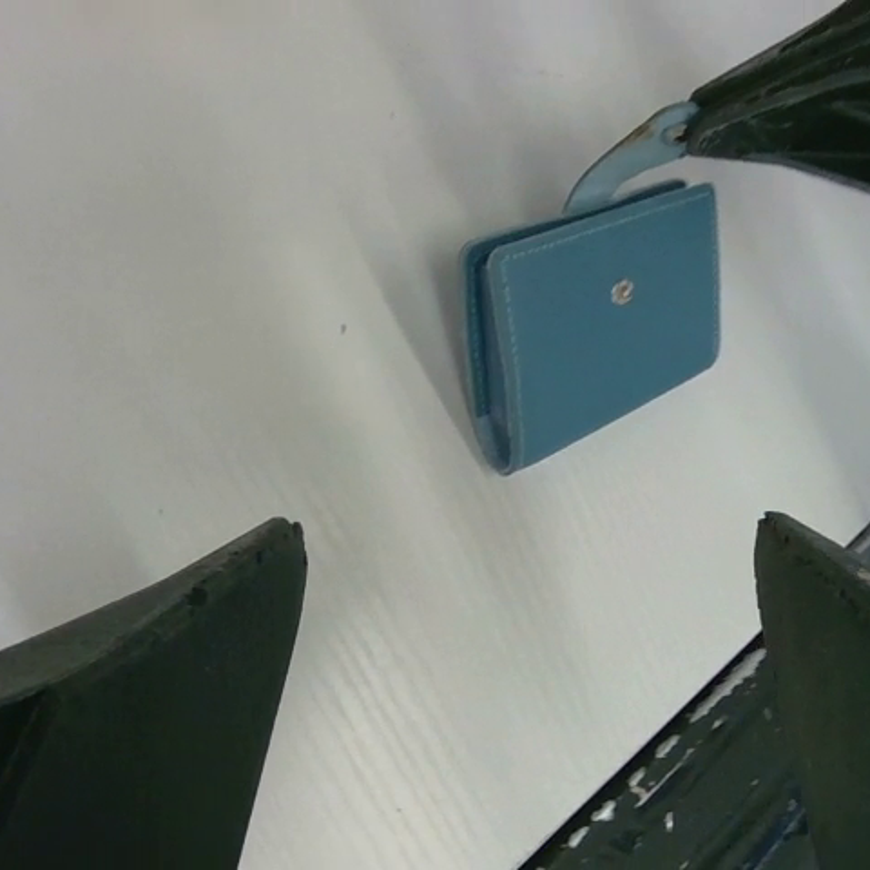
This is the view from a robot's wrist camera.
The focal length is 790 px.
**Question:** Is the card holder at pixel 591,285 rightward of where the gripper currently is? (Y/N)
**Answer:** Y.

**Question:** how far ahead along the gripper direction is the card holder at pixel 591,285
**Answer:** Approx. 114 mm.

